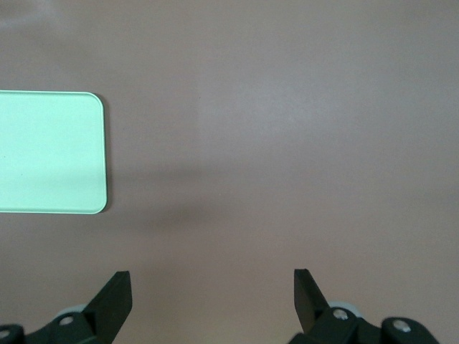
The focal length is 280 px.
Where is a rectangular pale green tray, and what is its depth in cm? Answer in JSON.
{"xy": [51, 130], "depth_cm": 60.0}
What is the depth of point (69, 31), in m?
0.57
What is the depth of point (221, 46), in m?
0.58
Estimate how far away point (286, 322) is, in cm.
66.3
